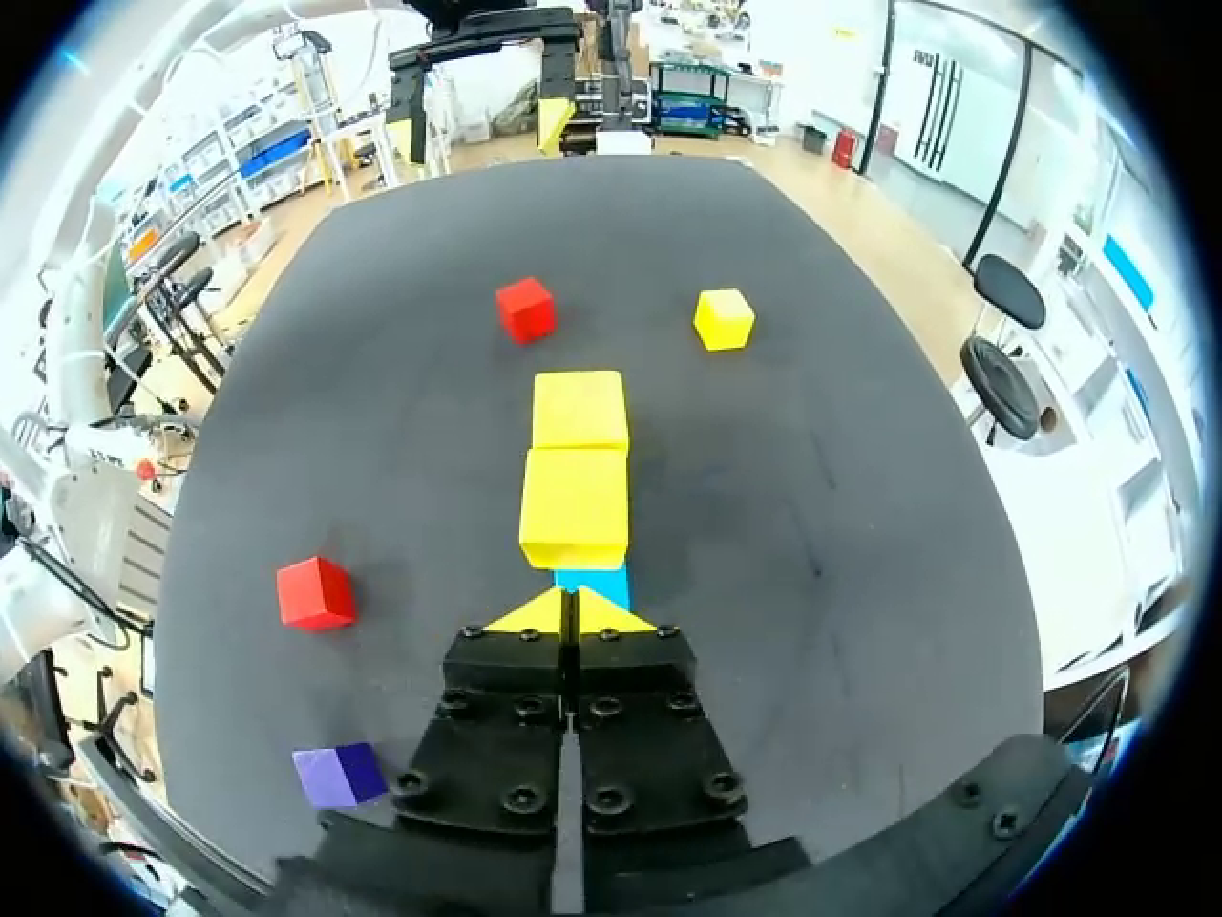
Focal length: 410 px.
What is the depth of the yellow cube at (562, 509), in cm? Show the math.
True size ≈ 3.0 cm
Opposite edges: (522, 509), (627, 509)
Size in the image = 627 - 522 = 105 px
Depth = focal length · true size / size in the image = 410 · 3.0 / 105 = 11.7 cm
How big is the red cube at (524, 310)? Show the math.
True size ≈ 3.6 cm
Opposite edges: (503, 320), (552, 299)
Size in the image = √((552 - 503)² + (320 - 299)²) = 53 px
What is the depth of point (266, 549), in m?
0.195
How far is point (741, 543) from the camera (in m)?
0.194
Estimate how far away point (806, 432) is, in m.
0.229
